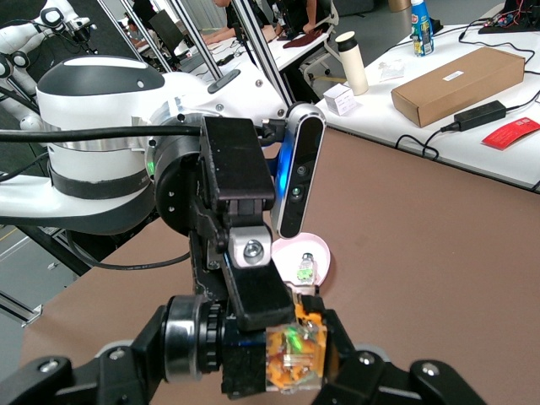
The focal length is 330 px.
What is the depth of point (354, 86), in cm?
123.2
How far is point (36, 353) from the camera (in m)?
0.96
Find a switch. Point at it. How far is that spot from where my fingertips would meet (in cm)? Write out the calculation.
Where the fingertips would meet: at (250, 322), depth: about 16.4 cm
Switch: at (295, 355), depth: about 12.7 cm
Forward = object depth - fingertip depth = 12.7 - 16.4 = -3.7 cm
Right of the fingertips: about 2.0 cm
Down from the fingertips: about 0.0 cm
Straight-line distance = sqrt(forward^2 + right^2 + down^2) = sqrt((-3.7)^2 + 2.0^2 + 0.0^2) = 4.2 cm
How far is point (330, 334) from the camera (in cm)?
13.0
